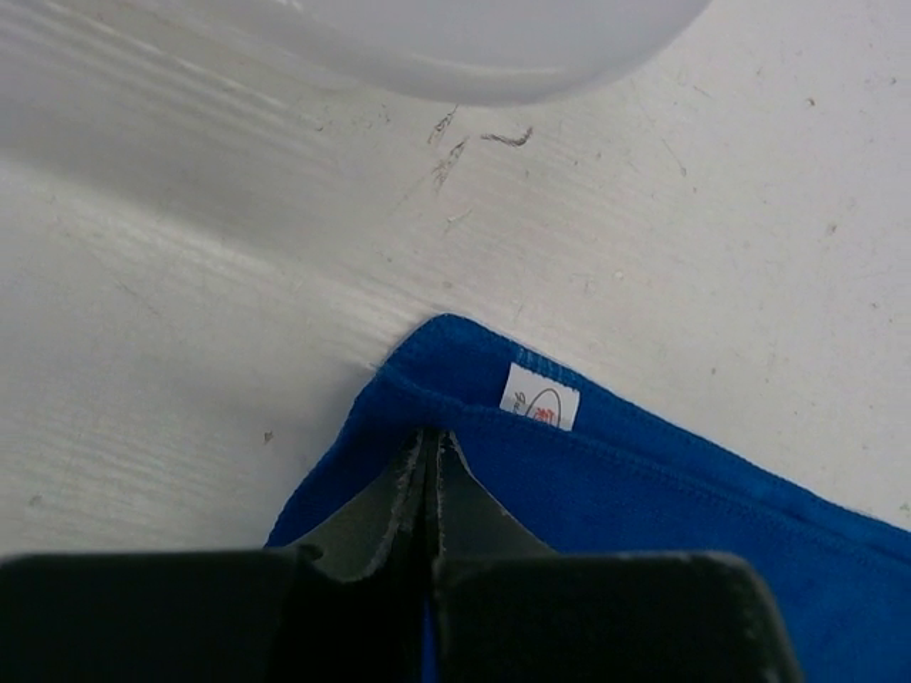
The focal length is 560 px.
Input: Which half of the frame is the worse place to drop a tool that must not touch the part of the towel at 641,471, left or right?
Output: Right.
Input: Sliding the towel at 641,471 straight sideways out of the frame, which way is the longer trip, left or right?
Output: Left.
